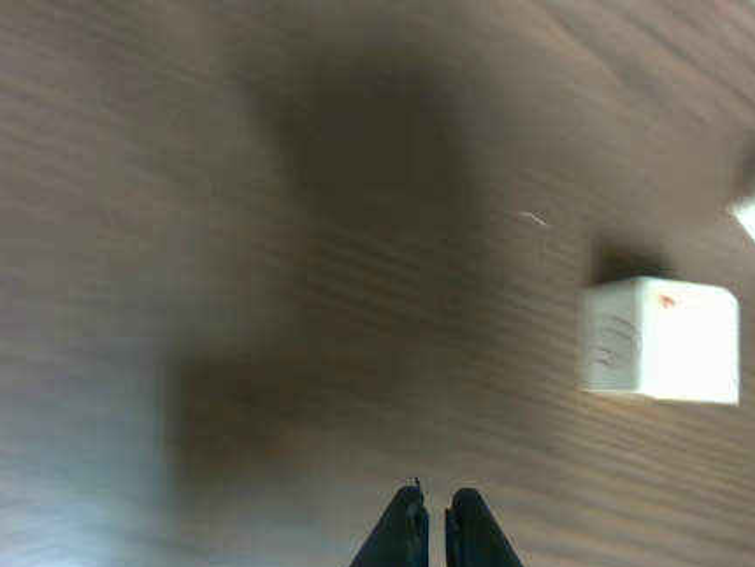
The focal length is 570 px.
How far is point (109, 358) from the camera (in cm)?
13.4
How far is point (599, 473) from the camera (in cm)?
17.3
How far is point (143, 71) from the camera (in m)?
0.142
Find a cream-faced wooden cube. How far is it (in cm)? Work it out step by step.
Location: (662, 323)
Edges: (585, 336), (738, 342)
Apparent size = √((738 - 585)² + (342 - 336)²) = 153 px
True size ≈ 4.1 cm
Depth = focal length × true size / apparent size = 570 × 4.1 / 153 = 15.3 cm
